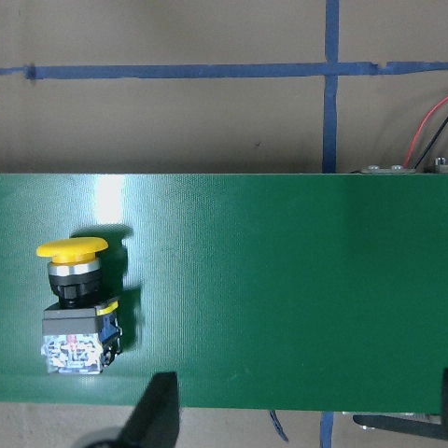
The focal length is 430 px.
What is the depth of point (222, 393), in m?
0.276
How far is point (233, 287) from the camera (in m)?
0.273
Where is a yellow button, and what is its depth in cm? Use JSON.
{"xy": [77, 251], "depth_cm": 26.0}
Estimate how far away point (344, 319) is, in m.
0.271
